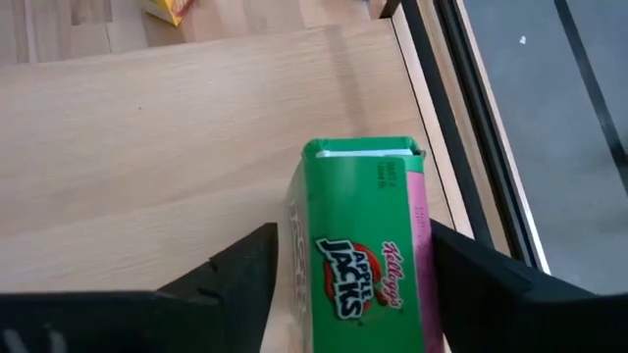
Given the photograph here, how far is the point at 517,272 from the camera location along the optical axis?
6.7cm

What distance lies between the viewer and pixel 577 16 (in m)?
1.65

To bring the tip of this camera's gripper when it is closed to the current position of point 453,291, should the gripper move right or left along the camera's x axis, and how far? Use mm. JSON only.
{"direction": "right", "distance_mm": 24}

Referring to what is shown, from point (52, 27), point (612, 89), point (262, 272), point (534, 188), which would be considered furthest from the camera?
point (612, 89)

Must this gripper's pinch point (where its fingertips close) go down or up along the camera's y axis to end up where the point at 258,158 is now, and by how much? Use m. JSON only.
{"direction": "up", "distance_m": 0.031}

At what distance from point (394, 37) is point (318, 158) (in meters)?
0.20

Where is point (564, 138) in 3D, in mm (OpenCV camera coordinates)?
(1154, -180, 1488)

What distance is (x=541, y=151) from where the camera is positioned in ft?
4.78

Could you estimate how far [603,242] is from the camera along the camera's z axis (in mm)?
1423

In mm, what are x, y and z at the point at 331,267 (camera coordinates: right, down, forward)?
(3, 23, 82)

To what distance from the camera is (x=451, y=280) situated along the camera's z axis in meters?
0.08

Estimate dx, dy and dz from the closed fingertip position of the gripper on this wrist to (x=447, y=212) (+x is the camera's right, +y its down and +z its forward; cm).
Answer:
(8.0, 0.7, 11.5)

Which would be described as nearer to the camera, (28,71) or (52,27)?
(28,71)

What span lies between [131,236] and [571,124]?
6.195 feet

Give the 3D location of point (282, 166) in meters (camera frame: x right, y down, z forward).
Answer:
(-0.025, -0.007, 0.214)

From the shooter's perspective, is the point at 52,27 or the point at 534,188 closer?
the point at 52,27

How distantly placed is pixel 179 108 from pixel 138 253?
0.10m

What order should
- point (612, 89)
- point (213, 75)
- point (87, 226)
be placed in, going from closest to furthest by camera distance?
point (87, 226)
point (213, 75)
point (612, 89)

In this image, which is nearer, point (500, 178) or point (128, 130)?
point (128, 130)

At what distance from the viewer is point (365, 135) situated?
22.6 centimetres

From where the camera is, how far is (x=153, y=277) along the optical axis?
189 mm

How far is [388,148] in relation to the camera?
0.09 meters

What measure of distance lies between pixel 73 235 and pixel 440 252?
8.12 inches

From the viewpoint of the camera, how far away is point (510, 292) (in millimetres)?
60

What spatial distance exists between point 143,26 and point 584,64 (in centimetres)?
200.3

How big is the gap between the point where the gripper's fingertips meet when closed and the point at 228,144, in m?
0.13

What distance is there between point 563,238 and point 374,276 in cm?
170.9
